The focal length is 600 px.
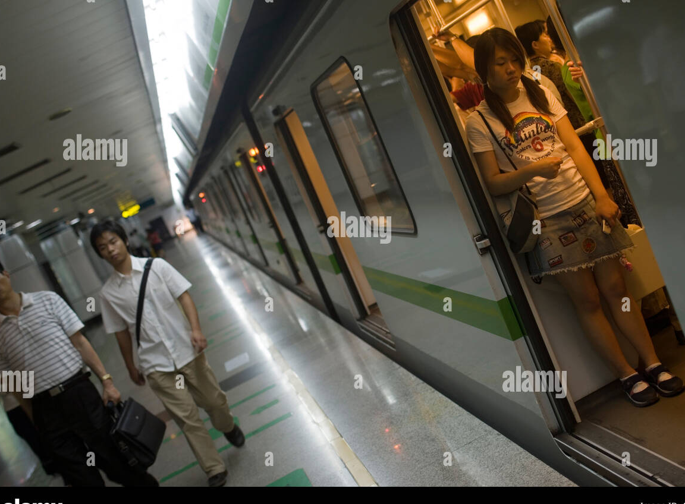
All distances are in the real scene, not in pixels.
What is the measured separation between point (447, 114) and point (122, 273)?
2403 mm

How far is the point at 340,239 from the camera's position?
20.0ft

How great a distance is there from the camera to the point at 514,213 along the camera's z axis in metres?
2.63

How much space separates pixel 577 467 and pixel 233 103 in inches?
229

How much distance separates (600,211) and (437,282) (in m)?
1.05

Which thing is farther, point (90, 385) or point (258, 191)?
point (258, 191)

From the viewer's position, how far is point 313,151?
4697 mm

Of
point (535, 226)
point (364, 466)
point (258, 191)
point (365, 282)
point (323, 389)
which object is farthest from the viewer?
point (258, 191)

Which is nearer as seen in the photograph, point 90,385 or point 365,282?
point 90,385

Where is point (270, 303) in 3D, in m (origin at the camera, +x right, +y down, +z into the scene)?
(-1.15, 0.82, 9.55)

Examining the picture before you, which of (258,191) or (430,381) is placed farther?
(258,191)

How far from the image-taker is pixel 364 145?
3.76 metres

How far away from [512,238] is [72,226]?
23109 millimetres

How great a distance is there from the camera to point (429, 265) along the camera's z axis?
11.2ft

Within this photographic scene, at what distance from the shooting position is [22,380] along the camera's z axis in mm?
3704

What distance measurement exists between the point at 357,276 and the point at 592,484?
3.70 m

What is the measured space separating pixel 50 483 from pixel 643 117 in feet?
20.8

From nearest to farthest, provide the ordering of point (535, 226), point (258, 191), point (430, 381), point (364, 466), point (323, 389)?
1. point (535, 226)
2. point (364, 466)
3. point (430, 381)
4. point (323, 389)
5. point (258, 191)

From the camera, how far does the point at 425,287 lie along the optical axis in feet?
11.9

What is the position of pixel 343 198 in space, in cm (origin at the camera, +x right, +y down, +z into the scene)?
(1, -41, 459)

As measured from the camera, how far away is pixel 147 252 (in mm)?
24829

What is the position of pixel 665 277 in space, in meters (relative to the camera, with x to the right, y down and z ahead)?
(0.94, 0.07, 1.72)

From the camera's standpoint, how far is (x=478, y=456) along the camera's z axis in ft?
10.5
